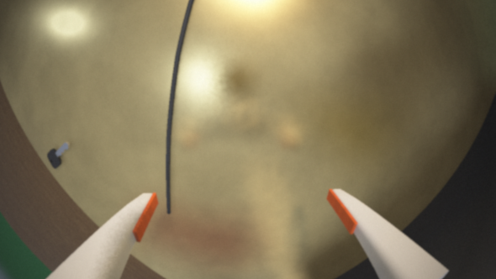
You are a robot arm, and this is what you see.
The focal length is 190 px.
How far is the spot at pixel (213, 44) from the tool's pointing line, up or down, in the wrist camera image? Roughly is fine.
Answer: up by 9 cm
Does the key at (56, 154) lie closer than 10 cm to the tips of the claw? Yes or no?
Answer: no
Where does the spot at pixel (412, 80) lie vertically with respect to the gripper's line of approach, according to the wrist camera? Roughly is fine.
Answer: up by 9 cm
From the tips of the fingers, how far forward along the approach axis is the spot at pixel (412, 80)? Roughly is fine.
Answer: approx. 5 cm
